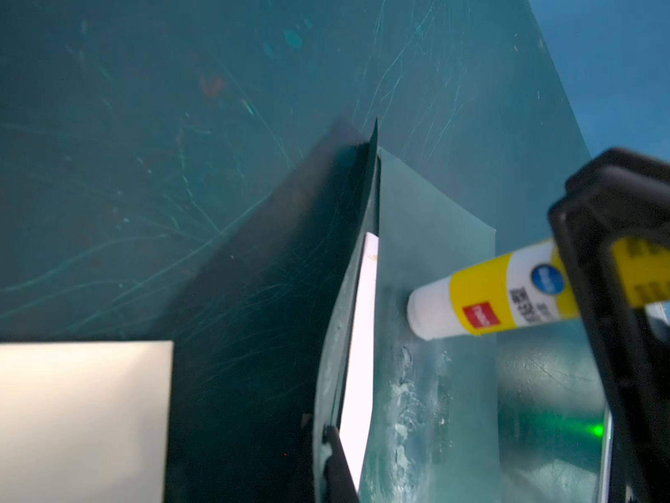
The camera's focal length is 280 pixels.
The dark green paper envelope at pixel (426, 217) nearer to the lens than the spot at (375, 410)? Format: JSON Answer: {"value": false}
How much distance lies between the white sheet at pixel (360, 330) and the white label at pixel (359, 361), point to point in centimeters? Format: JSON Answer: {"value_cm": 1.1}
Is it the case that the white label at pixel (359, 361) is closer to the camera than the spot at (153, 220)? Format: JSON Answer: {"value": false}
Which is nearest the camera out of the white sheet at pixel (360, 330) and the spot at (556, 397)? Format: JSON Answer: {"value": "white sheet at pixel (360, 330)"}
